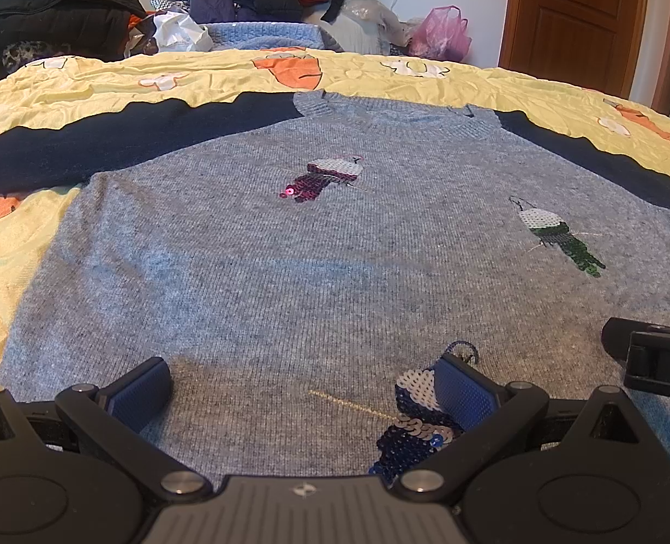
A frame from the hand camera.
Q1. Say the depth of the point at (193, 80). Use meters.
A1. 0.427

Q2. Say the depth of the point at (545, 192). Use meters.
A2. 0.266

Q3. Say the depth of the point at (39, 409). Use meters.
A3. 0.074

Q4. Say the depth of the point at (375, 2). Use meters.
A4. 1.636

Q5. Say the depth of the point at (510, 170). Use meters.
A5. 0.287

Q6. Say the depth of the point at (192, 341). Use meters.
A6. 0.153

